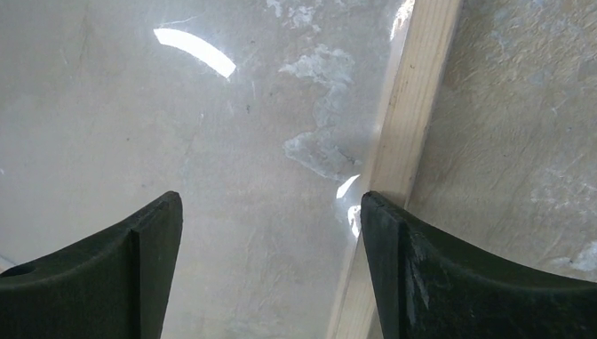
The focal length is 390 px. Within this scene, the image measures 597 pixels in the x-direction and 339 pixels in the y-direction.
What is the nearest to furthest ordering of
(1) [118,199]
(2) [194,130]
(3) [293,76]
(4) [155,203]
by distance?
(4) [155,203]
(3) [293,76]
(2) [194,130]
(1) [118,199]

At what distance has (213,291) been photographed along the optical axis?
23.6 centimetres

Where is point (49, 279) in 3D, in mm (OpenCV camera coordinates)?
(-43, 19, 64)

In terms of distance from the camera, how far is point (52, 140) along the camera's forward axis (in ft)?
0.824

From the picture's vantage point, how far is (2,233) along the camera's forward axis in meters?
0.318

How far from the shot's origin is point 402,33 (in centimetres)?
14.9

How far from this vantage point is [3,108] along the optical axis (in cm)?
26.2

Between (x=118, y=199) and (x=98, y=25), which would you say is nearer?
(x=98, y=25)

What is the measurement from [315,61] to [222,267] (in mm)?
131

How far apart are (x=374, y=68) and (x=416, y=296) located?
0.095 m

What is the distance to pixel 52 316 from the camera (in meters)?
0.061

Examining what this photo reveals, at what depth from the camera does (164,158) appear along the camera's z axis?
21.6 centimetres

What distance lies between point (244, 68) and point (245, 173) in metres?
0.053

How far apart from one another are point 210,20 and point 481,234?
152 mm

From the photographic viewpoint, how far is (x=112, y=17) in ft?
0.653

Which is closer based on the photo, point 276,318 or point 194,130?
point 194,130

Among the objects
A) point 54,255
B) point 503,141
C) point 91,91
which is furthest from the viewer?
point 91,91

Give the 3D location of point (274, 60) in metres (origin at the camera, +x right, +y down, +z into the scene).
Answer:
(-0.011, -0.049, 0.172)

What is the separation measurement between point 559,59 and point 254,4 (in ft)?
0.387

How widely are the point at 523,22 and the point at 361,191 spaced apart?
0.088 meters

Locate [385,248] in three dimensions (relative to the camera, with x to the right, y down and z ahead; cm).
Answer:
(2.6, 2.4, 12.0)

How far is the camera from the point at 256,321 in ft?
0.753
